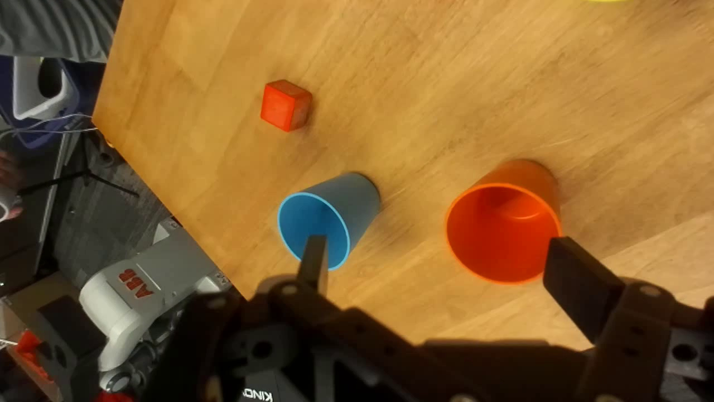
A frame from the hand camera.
Question: Please say whether the red block at [286, 98] is narrow enough for gripper fingers that open to 2 cm. Reply YES or NO.
Answer: NO

Question: Which way across the photo must the red block at [286, 98] be dragged so that it reaches the orange cup at [504, 215]? Answer right or left.
Answer: Right

Question: in this photo, which way does the orange cup at [504, 215] have to slide to end up at the blue cup at [346, 216]: right or left?
Answer: Left

